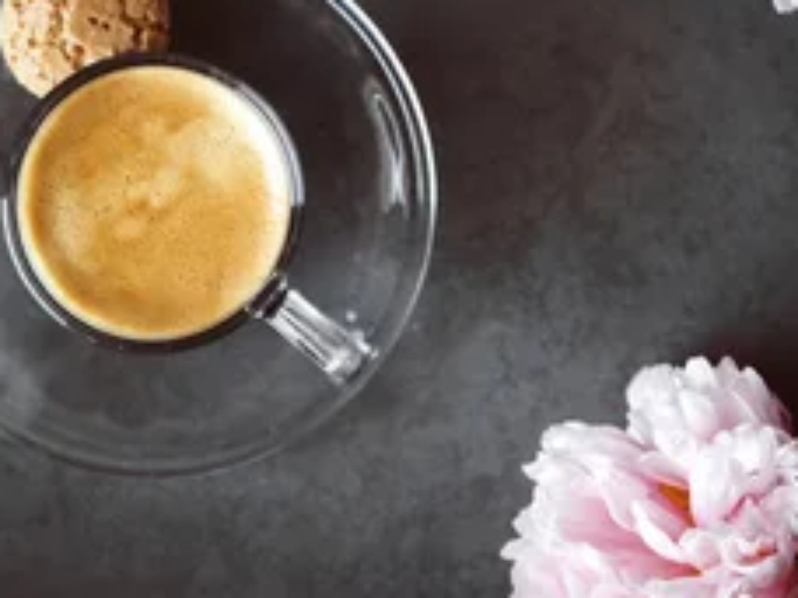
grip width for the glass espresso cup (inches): 2.7
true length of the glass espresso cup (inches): 3.8
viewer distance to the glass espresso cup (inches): 32.9
